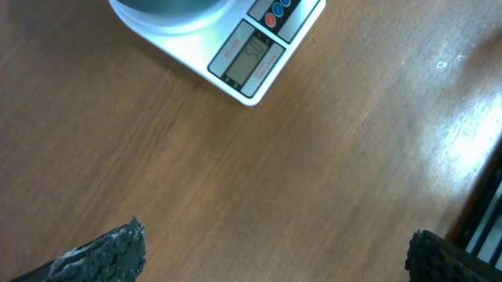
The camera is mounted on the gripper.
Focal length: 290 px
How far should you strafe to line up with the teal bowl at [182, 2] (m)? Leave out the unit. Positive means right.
-0.082
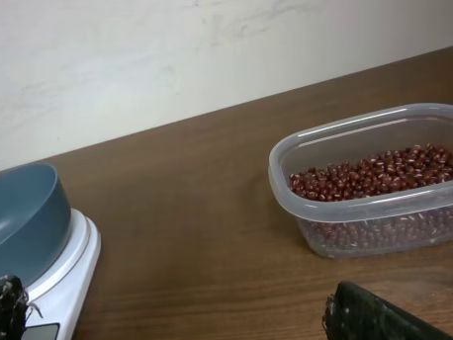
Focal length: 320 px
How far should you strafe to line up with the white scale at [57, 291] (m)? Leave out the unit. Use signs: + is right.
-0.120
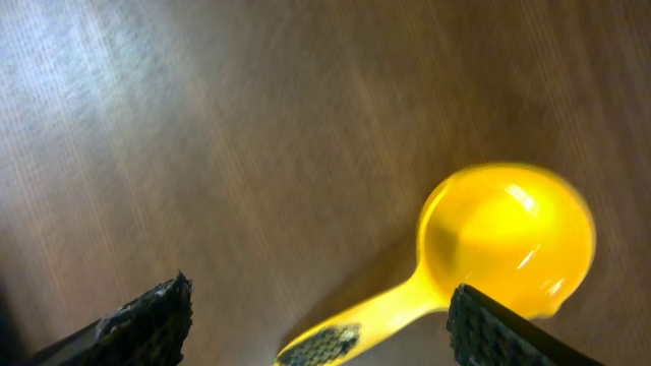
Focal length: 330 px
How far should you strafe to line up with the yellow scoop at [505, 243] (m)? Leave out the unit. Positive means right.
+0.089
